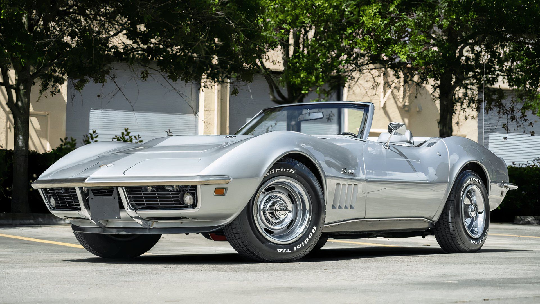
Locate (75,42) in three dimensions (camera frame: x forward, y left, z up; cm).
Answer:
(1309, 343, 193)

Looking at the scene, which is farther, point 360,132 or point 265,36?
point 265,36

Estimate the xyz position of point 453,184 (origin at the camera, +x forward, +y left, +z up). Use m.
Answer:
(6.88, -1.70, -0.30)

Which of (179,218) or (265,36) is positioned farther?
(265,36)

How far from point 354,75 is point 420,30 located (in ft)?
28.9

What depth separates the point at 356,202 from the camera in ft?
19.3

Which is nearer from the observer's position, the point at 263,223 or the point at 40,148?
the point at 263,223

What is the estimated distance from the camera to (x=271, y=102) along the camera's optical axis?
23938mm

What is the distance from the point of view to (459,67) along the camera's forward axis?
15.4 m

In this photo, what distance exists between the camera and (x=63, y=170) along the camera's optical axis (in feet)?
18.6

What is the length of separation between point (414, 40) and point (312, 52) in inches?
84.9

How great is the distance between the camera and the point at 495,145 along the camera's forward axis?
90.4 feet

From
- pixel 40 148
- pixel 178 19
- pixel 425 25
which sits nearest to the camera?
pixel 178 19

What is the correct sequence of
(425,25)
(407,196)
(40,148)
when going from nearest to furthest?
(407,196) → (425,25) → (40,148)

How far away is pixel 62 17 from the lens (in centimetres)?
1289

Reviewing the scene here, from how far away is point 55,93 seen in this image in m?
20.5

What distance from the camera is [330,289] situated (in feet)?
12.5

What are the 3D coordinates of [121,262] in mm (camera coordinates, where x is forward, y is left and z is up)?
(5668, 1134, -842)

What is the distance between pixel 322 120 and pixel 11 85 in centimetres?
834

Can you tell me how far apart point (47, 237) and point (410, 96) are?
63.4 ft

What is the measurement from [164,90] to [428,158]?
16870 millimetres

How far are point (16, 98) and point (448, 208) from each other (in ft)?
30.1

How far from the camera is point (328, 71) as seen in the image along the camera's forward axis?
14.9 m
